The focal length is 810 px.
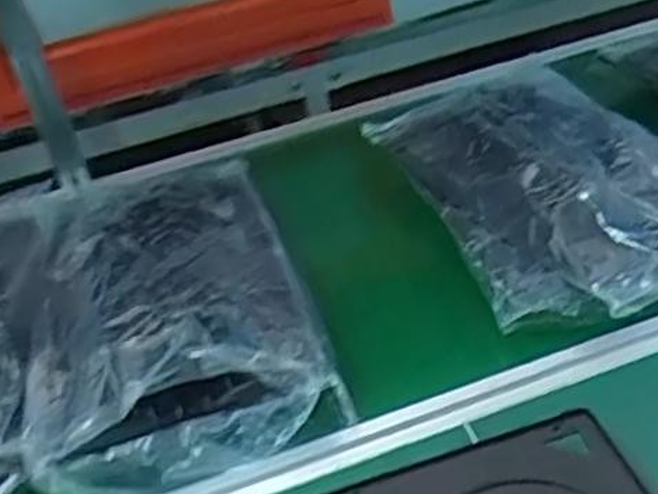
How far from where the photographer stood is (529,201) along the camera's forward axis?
84.9 centimetres

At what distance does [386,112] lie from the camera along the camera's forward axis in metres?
1.186

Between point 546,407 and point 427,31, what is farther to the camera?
point 427,31

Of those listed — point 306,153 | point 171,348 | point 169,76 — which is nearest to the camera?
point 171,348

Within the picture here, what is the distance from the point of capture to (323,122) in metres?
1.231

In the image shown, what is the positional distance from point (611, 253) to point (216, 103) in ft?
2.726

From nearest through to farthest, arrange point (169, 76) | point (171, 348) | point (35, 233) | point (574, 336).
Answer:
point (171, 348), point (574, 336), point (35, 233), point (169, 76)

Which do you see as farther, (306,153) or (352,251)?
(352,251)

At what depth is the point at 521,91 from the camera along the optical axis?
1.020 metres

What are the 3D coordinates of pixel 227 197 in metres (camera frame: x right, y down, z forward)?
(-0.124, -0.061, 1.003)

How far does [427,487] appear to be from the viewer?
614 mm

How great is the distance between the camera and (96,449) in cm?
70.7

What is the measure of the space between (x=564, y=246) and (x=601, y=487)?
265mm

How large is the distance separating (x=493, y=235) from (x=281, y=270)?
0.230 meters

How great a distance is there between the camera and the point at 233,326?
753mm

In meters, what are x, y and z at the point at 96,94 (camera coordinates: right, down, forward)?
(-0.366, -0.240, 1.291)

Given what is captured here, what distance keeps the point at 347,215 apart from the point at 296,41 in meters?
0.302

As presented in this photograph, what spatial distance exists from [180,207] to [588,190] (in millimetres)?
448

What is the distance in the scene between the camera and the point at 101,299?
0.803 metres

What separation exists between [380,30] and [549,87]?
440 millimetres

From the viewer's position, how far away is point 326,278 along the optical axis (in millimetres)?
1415

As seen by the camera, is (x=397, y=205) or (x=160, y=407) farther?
(x=397, y=205)

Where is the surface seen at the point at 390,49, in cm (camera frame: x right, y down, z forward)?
(10.8, -34.4, 140.6)
